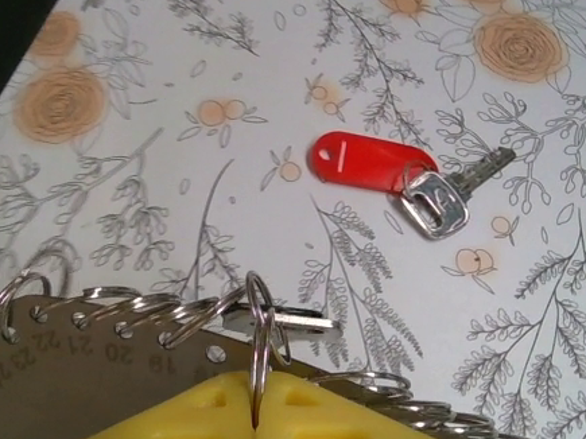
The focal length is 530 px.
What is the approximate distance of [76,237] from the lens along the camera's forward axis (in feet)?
0.63

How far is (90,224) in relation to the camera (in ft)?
0.64

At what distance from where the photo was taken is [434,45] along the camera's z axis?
23.8 centimetres

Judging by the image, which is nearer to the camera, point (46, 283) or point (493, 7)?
point (46, 283)

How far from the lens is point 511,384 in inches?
7.13

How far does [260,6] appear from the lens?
0.24m

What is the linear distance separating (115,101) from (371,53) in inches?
4.49

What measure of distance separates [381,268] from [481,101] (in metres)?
0.09

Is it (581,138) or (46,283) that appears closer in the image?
(46,283)

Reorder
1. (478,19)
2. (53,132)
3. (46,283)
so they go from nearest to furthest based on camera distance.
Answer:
(46,283) < (53,132) < (478,19)

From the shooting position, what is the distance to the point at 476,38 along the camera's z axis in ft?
0.79

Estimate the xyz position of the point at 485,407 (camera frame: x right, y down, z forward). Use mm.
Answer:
(62, 61, 177)

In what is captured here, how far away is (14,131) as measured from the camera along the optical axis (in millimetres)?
208

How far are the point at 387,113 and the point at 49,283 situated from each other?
0.15 metres

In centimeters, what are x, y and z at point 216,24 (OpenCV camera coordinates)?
(-3.5, -9.0, 23.7)

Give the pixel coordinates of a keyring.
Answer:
(257,341)

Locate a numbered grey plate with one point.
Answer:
[80, 401]

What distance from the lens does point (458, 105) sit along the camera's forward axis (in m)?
0.23
